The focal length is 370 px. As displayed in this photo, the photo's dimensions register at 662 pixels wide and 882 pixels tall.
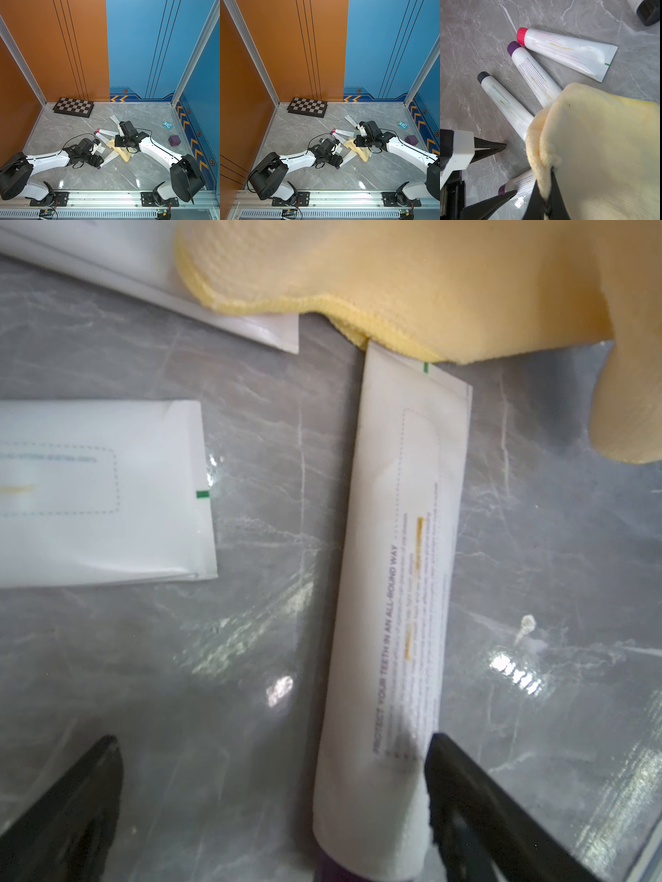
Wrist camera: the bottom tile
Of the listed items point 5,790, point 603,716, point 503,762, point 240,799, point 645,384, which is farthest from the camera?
point 603,716

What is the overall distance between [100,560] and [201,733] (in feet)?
0.181

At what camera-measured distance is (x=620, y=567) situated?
0.199m

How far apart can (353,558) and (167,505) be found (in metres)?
0.058

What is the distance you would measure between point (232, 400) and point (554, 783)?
0.633 feet

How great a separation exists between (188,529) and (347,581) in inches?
2.02

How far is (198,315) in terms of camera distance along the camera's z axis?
10.4 cm

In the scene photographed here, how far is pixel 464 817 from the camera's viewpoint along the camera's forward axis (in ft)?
0.272

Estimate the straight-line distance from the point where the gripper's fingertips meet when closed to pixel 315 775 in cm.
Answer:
3.3

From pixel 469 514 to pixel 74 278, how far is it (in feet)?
0.496

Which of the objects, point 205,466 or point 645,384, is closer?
point 205,466

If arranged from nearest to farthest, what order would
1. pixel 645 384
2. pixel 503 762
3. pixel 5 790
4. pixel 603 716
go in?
pixel 5 790 < pixel 645 384 < pixel 503 762 < pixel 603 716

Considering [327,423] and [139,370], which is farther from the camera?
[327,423]

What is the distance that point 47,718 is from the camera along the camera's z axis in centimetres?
8.6

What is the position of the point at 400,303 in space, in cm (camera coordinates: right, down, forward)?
(2.2, -7.4, 12.2)

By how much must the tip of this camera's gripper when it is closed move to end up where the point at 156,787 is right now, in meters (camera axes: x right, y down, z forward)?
(-0.035, 0.013, 0.003)

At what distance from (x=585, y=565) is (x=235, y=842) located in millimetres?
179

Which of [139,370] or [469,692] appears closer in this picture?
[139,370]

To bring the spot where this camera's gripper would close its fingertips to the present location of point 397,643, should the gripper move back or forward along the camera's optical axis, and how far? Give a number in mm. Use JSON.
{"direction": "forward", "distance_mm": 21}

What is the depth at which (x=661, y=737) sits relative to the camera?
0.209 meters

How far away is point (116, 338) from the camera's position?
97mm

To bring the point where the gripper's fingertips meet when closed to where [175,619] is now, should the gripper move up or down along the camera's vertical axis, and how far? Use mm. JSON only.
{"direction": "up", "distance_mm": 30}

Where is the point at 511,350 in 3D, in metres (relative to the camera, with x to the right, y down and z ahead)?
(0.064, -0.068, 0.144)

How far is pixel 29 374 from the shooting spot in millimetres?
87

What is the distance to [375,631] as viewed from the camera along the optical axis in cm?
11.5

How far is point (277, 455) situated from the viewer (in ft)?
0.390

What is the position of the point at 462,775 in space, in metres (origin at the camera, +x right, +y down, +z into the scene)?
(0.027, 0.044, 0.084)
